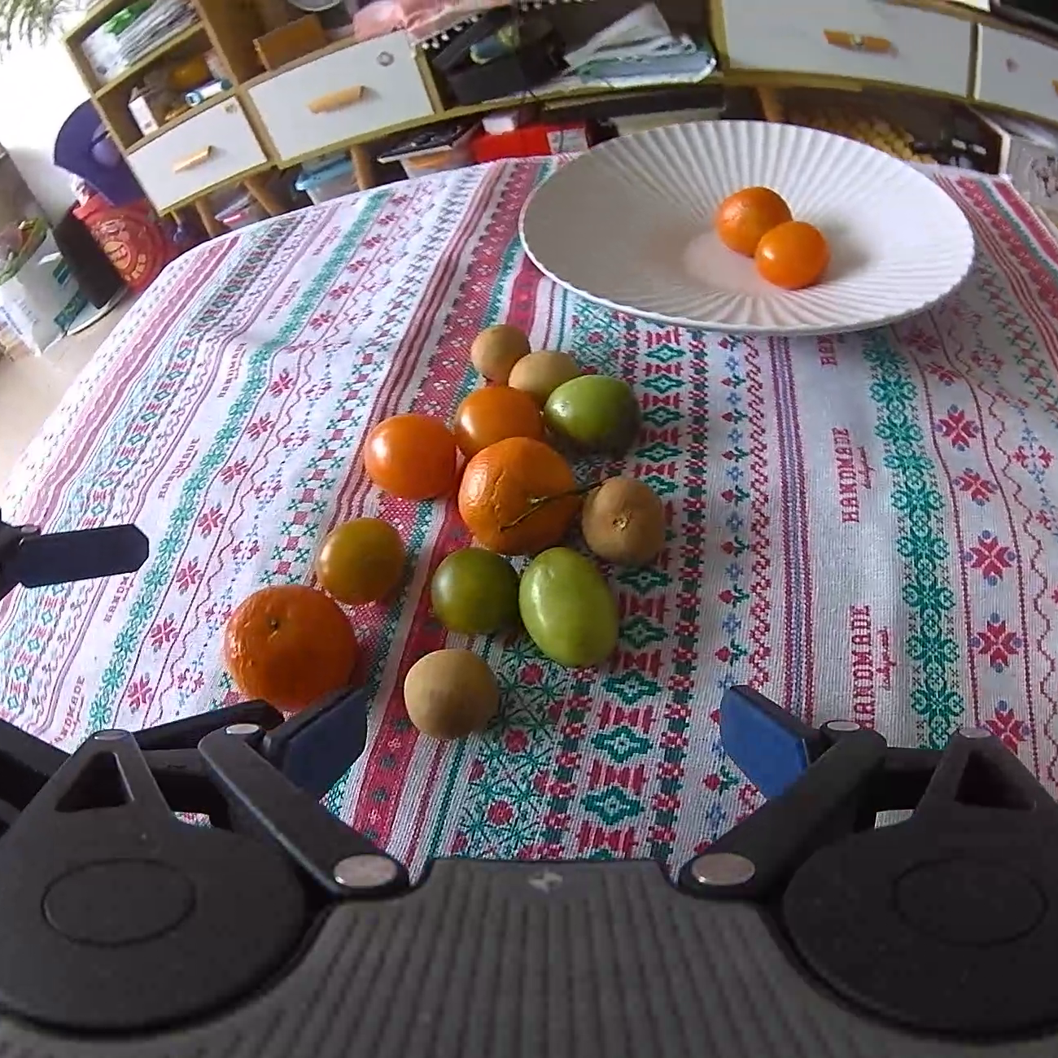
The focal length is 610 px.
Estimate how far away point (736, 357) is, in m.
0.229
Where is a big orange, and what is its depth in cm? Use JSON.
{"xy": [290, 648], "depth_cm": 17.0}
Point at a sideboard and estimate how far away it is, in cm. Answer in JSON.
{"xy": [351, 98], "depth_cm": 88.6}
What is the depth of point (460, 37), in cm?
77.2
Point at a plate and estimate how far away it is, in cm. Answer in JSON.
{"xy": [613, 237], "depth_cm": 26.5}
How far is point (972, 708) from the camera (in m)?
0.140
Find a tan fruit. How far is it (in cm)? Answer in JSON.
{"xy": [452, 692], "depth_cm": 16.4}
